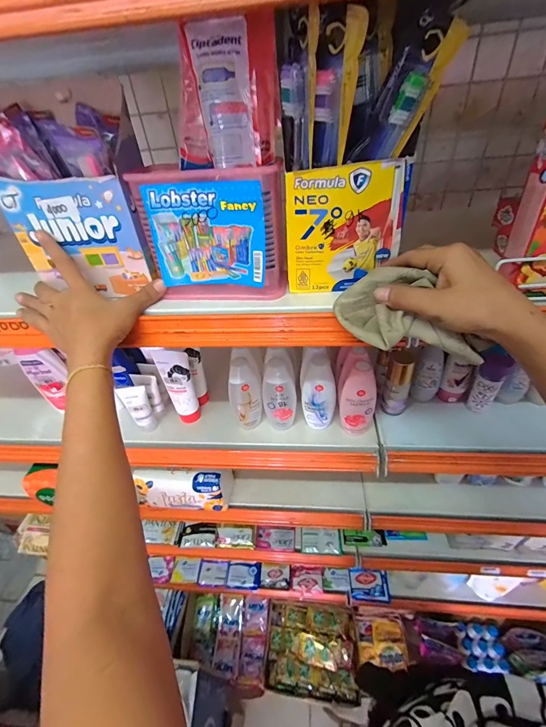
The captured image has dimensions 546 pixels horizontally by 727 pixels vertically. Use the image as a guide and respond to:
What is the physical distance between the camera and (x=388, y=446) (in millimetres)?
485

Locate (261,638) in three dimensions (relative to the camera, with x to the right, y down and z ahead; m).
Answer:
(-0.048, 1.111, 1.272)

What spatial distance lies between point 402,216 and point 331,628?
1459 mm

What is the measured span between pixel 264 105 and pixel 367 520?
65.8cm

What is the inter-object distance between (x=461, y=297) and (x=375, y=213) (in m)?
0.116

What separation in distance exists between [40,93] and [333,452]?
563mm

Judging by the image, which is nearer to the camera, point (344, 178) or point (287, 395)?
point (344, 178)

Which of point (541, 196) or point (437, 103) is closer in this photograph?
point (541, 196)

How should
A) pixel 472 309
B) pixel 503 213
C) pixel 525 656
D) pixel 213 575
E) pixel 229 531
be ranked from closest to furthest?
pixel 472 309, pixel 503 213, pixel 229 531, pixel 213 575, pixel 525 656

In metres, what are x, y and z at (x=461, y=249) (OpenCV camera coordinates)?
(0.154, -0.093, 0.258)

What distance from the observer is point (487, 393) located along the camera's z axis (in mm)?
485

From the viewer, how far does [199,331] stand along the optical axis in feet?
1.146

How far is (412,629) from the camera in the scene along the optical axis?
1251 millimetres

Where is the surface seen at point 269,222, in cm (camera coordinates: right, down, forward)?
(-0.3, -14.0, 31.2)

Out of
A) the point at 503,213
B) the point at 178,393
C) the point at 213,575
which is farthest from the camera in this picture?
the point at 213,575

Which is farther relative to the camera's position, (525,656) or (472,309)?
(525,656)

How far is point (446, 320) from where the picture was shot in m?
0.256

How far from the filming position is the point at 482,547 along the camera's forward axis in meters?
0.750

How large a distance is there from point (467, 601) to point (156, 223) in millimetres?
1255

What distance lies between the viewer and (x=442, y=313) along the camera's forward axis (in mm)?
256

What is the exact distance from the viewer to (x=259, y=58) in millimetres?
263

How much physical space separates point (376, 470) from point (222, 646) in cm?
127.2

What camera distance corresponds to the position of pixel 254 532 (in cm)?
78.5
